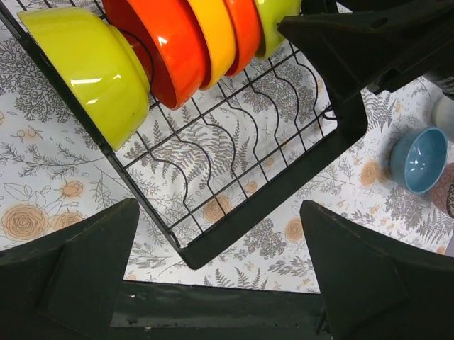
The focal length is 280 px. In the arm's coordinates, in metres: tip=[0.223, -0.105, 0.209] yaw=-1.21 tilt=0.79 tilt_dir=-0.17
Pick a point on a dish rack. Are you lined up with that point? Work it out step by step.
Dish rack: at (220, 202)
Where the gripper would land, going straight down: (148, 158)
Gap right in the image: about 0.096 m
Gap up in the image: about -0.069 m
Image right, in the arm's axes = (cos(yaw), sin(yaw)) = (cos(-1.21), sin(-1.21)) = (0.353, -0.936)
Image up, in the arm's axes = (-sin(yaw), cos(yaw)) = (0.936, 0.353)
Move = gap right * image right + gap up * image up = 0.096 * (0.353, -0.936) + (-0.069) * (0.936, 0.353) = (-0.031, -0.114) m
New position = tip + move = (0.223, -0.105) + (-0.031, -0.114) = (0.192, -0.219) m
Length of the move = sqrt((-0.031)^2 + (-0.114)^2) = 0.118 m
Lined up (within 0.02 m)? 0.118 >= 0.02, so no
